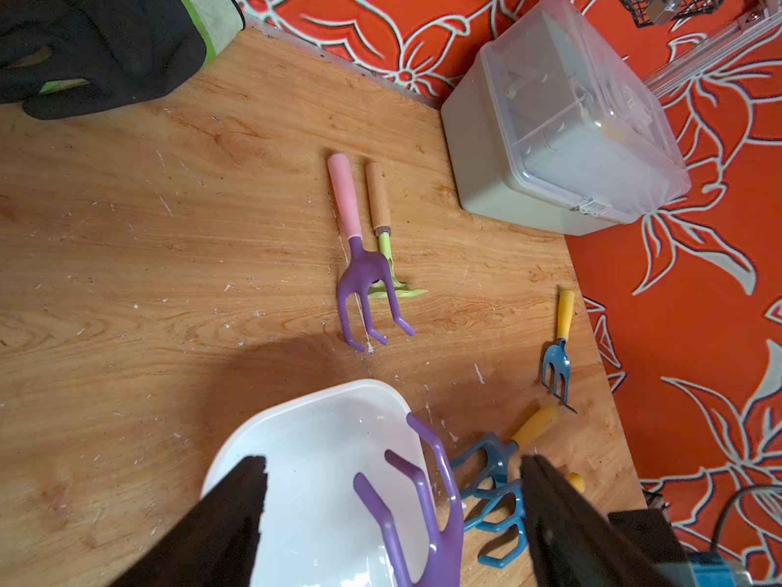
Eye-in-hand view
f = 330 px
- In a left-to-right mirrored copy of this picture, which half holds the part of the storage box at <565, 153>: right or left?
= left
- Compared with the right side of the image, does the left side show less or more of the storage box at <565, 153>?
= less
